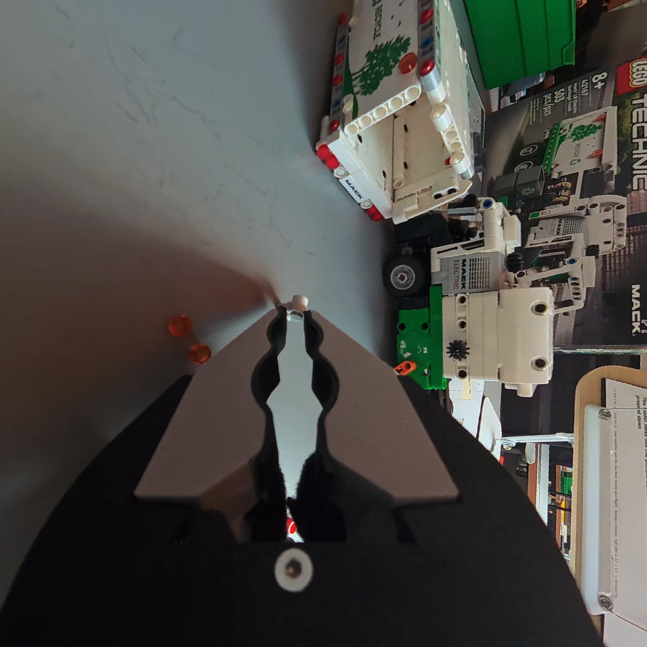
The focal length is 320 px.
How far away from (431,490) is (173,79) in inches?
6.10

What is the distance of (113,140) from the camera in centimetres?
10.3

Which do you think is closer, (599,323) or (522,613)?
(522,613)

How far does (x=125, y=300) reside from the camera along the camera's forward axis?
103 millimetres

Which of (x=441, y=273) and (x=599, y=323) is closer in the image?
(x=441, y=273)

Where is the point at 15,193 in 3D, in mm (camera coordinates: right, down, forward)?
(-81, -34, 82)

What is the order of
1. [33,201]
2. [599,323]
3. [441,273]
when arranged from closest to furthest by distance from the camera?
1. [33,201]
2. [441,273]
3. [599,323]

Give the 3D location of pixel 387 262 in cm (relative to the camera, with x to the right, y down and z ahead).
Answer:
(4.7, -4.5, 25.6)

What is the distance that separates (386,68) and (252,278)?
0.124m

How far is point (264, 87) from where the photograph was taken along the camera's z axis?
0.159m

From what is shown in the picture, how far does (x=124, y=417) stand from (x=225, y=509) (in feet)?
0.191

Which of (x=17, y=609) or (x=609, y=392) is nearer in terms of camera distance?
(x=17, y=609)

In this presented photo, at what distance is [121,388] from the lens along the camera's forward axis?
9.9cm

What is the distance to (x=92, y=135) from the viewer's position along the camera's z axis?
9.8 cm

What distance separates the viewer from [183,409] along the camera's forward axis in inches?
3.14

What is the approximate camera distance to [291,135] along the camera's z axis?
174 millimetres

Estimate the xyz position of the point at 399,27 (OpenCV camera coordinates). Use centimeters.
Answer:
(3.6, -14.5, 17.6)

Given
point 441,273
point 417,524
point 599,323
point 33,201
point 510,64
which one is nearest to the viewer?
point 417,524

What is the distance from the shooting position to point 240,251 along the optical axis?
0.468 feet

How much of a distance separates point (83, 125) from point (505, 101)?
78.9cm

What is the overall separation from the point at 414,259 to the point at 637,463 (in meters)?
0.382

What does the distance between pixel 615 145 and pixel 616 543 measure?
451 millimetres

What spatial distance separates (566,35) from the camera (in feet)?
1.497
